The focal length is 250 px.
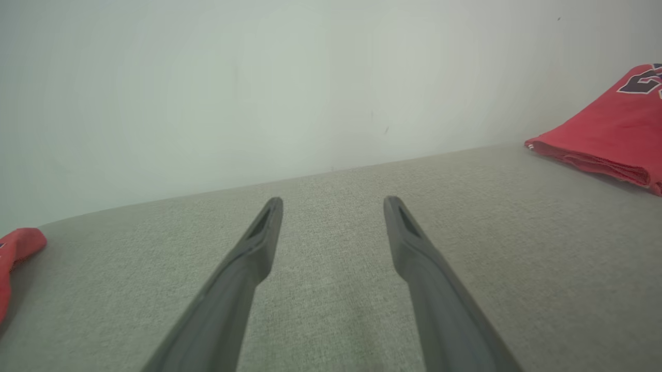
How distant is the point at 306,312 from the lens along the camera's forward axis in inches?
6.13

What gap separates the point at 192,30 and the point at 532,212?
0.49m

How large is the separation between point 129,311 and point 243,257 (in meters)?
0.15

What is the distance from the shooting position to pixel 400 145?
1.740ft

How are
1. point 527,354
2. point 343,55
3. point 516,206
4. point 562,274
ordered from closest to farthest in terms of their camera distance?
point 527,354, point 562,274, point 516,206, point 343,55

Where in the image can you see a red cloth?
(15, 248)

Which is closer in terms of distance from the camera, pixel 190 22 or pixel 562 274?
pixel 562 274

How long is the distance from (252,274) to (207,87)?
41.5 centimetres

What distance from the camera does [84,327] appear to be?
155mm

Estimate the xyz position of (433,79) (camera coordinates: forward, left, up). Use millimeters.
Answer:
(477, -200, 228)

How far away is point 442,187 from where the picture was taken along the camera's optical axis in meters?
0.28

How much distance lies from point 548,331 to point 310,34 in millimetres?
454

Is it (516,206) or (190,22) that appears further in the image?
(190,22)

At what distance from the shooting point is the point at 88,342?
147 mm

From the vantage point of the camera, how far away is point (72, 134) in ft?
1.25

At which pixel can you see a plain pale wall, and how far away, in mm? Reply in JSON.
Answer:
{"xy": [258, 77], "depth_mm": 408}

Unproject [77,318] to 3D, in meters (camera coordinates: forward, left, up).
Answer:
(0.162, 0.174, -0.084)

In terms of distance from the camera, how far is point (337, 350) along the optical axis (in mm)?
136

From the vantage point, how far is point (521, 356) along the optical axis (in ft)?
0.41
